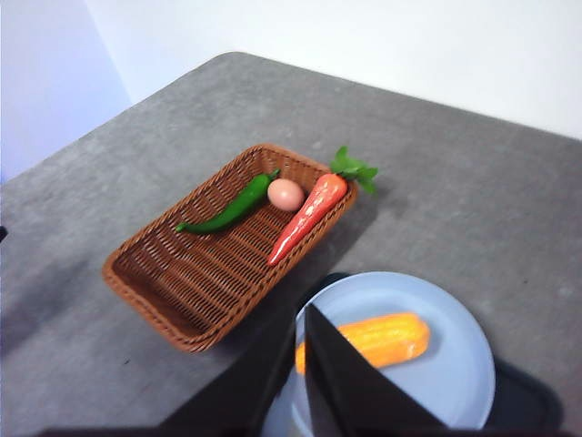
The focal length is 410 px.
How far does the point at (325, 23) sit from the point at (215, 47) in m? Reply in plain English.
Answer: Roughly 0.358m in a straight line.
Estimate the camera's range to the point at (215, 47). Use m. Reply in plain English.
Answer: 1.030m, roughly.
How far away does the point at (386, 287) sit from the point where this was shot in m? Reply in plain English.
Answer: That's 0.464m.
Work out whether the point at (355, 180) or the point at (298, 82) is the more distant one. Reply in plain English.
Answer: That's the point at (298, 82).
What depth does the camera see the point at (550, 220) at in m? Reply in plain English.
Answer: Close to 0.524m.
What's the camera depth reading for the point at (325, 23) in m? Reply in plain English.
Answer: 0.787m or so.
